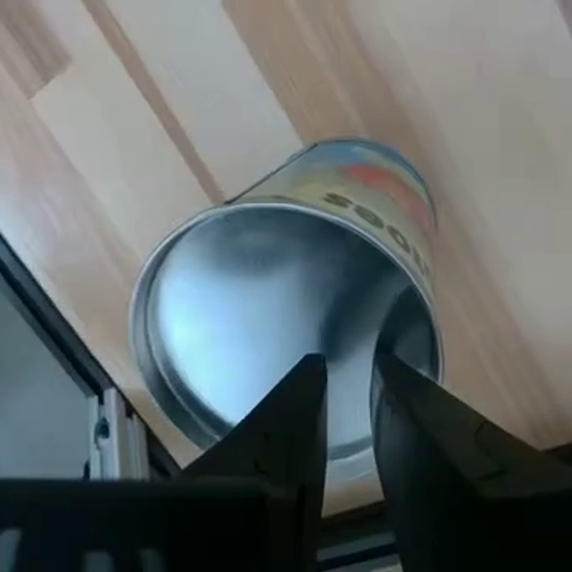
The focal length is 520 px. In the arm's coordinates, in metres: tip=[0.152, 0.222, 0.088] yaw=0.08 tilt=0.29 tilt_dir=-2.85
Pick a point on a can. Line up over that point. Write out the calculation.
Can: at (243, 301)
Going straight down, the gripper lands at: (403, 235)
Offset right in the picture ≈ -0.026 m
Offset up in the picture ≈ 0.012 m, after correcting for the viewing angle (in raw pixels, the point is below the landing spot)
Picture right, in the arm's axes = (cos(yaw), sin(yaw)) = (cos(0.08), sin(0.08)) = (0.997, 0.080)
Picture up, in the arm's axes = (-sin(yaw), cos(yaw)) = (-0.080, 0.997)
Move = offset right * picture right + offset up * picture up = -0.026 * (0.997, 0.080) + 0.012 * (-0.080, 0.997) = (-0.027, 0.010) m
Target = tip + move = (0.152, 0.222) + (-0.027, 0.010) = (0.125, 0.232) m
Length of the move = sqrt((-0.027)^2 + 0.010^2) = 0.029 m
Lined up before moving (within 0.02 m)? 0.029 >= 0.02, so no
